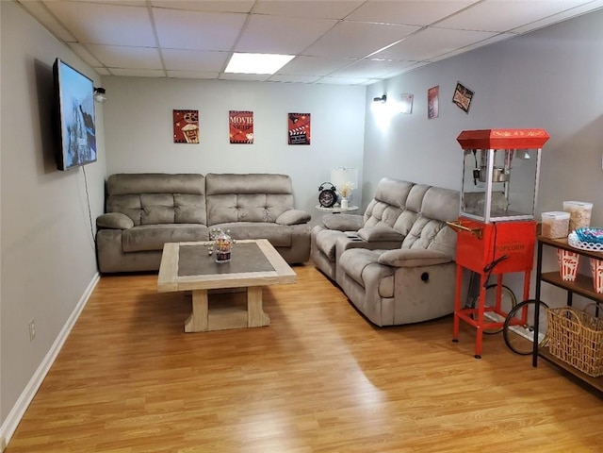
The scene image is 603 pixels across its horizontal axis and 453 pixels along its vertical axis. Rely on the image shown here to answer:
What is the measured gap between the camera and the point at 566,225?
292 cm

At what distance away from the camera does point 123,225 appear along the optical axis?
521 centimetres

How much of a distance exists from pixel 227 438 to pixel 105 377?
1.05m

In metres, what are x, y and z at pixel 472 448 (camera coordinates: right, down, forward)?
(0.83, 1.07, 2.29)

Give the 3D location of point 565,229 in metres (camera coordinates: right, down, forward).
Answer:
(1.63, 0.02, 2.93)

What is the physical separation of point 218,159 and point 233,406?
13.3ft

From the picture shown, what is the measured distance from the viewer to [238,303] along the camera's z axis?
4.25 meters

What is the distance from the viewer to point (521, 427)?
2.48m

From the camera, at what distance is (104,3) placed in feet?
8.98

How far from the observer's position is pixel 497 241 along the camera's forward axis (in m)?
3.16

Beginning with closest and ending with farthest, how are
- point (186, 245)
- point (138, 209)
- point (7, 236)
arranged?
point (7, 236)
point (186, 245)
point (138, 209)

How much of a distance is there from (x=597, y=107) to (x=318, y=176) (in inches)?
155

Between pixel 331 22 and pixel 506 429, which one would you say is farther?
pixel 331 22

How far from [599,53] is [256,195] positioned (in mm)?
4051

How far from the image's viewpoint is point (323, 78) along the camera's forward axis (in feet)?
19.1

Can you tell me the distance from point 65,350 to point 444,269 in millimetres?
2905

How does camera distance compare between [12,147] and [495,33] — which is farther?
[495,33]

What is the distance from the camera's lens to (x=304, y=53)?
4184 mm

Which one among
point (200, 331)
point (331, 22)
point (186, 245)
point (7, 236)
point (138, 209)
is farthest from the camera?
point (138, 209)

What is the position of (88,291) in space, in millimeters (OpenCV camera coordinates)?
(-2024, 612, 4500)

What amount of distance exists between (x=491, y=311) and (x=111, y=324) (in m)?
3.07

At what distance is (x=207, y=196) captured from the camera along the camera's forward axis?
599cm

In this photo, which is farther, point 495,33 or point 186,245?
point 186,245
